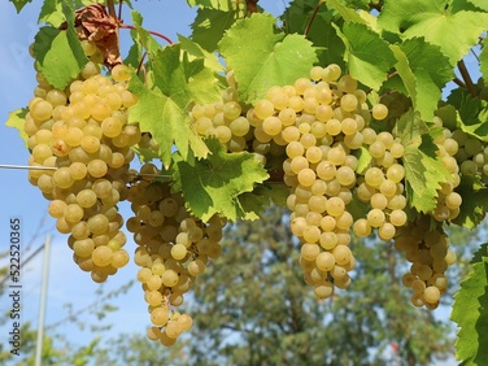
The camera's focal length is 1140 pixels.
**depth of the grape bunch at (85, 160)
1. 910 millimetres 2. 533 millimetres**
1

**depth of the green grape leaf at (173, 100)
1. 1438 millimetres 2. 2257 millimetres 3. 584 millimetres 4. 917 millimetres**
4

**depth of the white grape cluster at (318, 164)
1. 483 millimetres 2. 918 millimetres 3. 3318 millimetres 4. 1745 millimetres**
2

